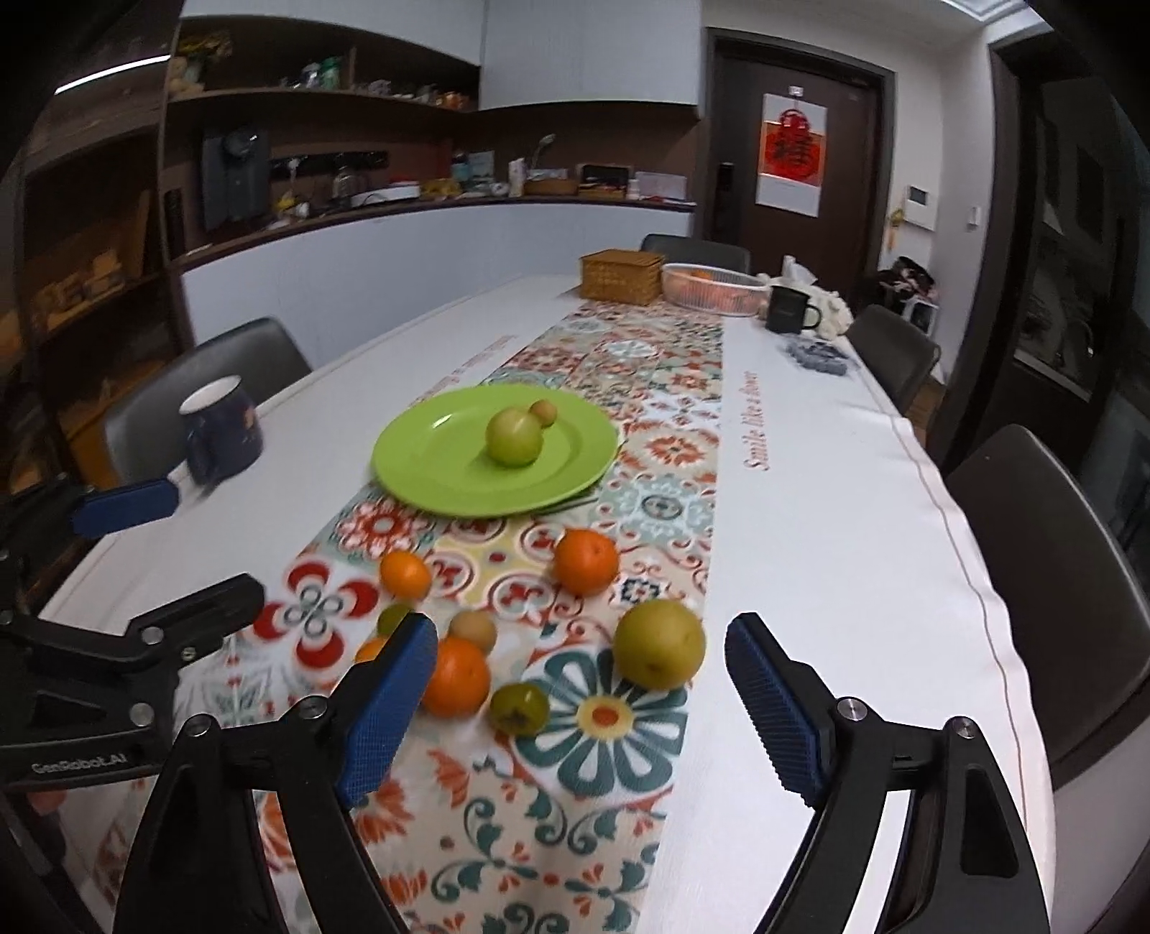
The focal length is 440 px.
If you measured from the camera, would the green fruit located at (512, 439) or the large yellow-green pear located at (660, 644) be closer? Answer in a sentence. Looking at the green fruit located at (512, 439) and the large yellow-green pear located at (660, 644), what sits nearer the lens is the large yellow-green pear.
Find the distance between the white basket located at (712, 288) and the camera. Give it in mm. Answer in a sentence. The range from the camera to the white basket located at (712, 288) is 842 millimetres.
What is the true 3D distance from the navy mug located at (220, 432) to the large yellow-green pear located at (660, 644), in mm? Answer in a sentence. The navy mug located at (220, 432) and the large yellow-green pear located at (660, 644) are 437 millimetres apart.
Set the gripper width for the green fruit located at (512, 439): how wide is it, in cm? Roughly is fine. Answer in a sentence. The real-world width of the green fruit located at (512, 439) is close to 5 centimetres.
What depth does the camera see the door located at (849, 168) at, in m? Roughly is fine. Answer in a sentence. Looking through the camera, the door located at (849, 168) is about 1.49 metres away.
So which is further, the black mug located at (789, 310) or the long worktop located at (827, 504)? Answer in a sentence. Comparing the long worktop located at (827, 504) and the black mug located at (789, 310), the more distant object is the black mug.
